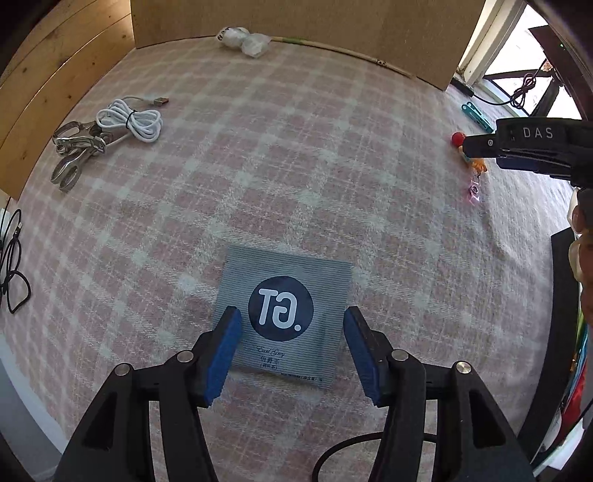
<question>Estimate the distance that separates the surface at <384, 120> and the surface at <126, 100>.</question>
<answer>Approximately 36.6 centimetres.</answer>
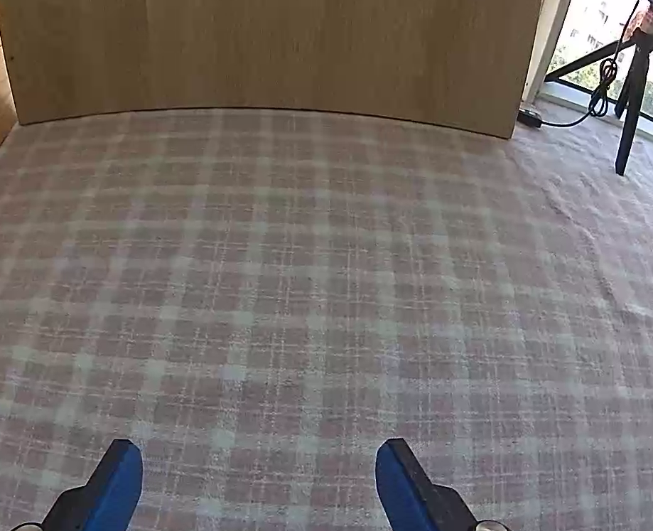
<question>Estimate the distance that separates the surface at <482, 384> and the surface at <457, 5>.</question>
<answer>Approximately 33.7 centimetres.</answer>
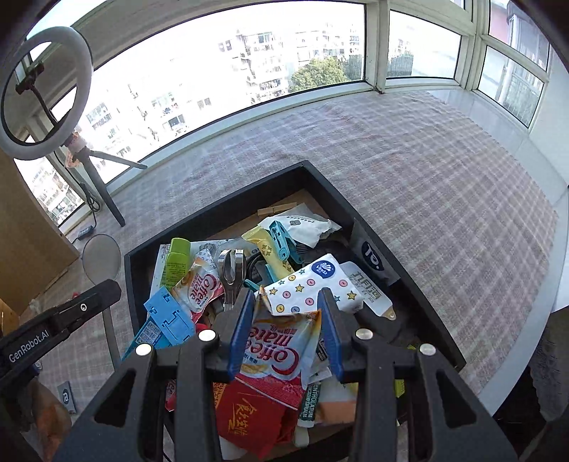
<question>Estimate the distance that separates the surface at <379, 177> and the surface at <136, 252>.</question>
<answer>Approximately 42.3 centimetres.</answer>
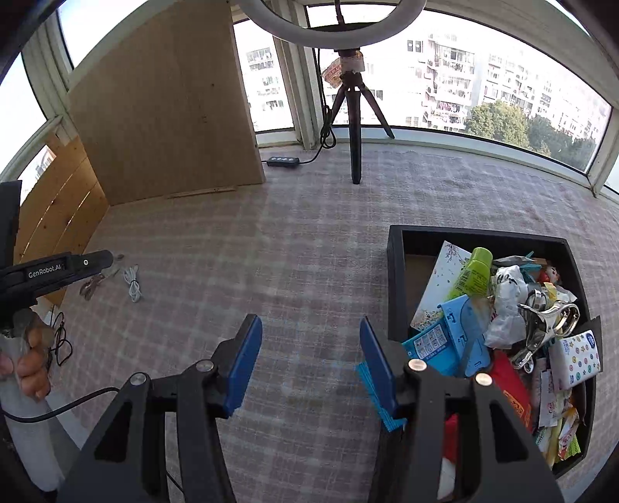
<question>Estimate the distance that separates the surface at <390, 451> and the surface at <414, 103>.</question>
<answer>Approximately 59.6 centimetres.</answer>
